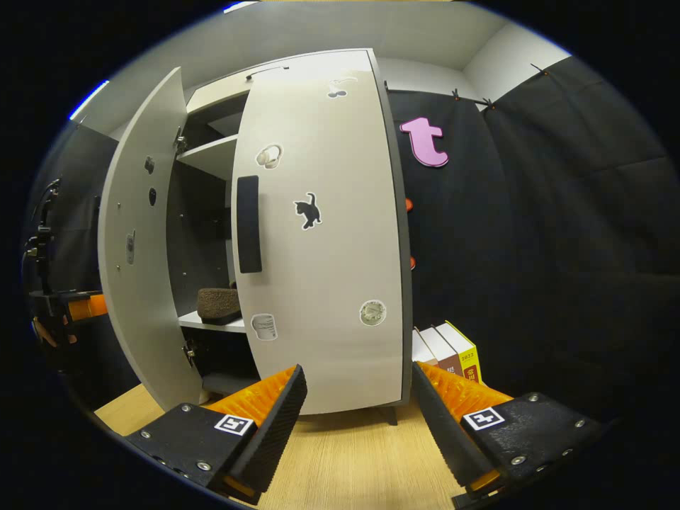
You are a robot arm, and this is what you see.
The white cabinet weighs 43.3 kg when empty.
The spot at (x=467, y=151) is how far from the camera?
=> ~81.9 cm.
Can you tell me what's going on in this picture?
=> A two-jawed gripper with orange pads faces a white, sticker-decorated cabinet in a space lined with black curtains.
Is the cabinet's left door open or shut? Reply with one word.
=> Open
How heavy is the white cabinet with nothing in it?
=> 43.3 kg
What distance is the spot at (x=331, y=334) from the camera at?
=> ~36.1 cm.
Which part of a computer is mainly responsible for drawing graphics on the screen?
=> The graphics processor (GPU)
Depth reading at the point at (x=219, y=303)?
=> ~40.0 cm.
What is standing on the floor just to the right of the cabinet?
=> A few thick books
